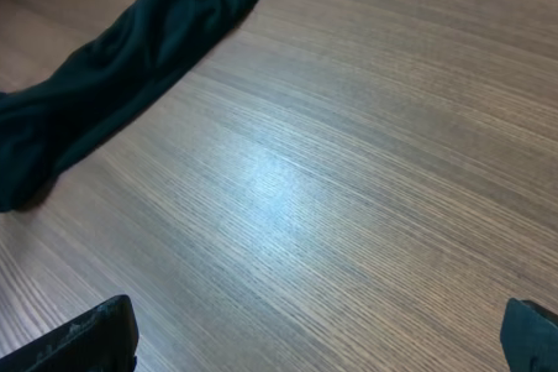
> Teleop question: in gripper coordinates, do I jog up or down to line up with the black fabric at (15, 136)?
Move the gripper down.
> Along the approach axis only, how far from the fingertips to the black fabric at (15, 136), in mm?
Roughly 307 millimetres.
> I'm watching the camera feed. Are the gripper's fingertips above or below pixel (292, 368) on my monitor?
The gripper's fingertips appear above pixel (292, 368) in the photo.
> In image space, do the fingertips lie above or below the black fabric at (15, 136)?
In the picture, the fingertips are below the black fabric at (15, 136).
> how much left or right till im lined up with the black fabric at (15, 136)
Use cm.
It comes to 32.0 centimetres left.
